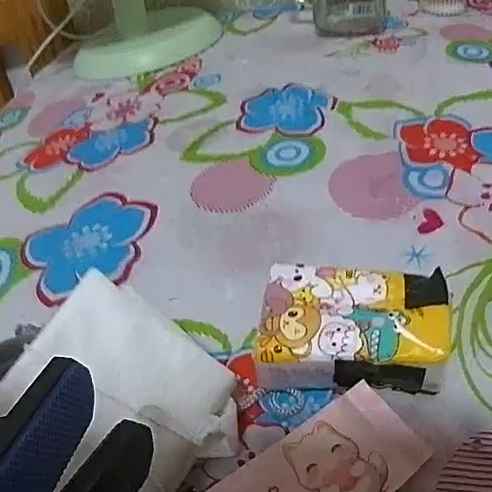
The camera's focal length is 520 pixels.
Which half of the picture would contain the yellow cartoon tissue pack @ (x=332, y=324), left or right, after a flip that keeps the left and right edges where they are? right
If you swept your gaze across the photo from one side edge to the other, which edge, right or left, should you start from to reach the yellow cartoon tissue pack as late as possible? left
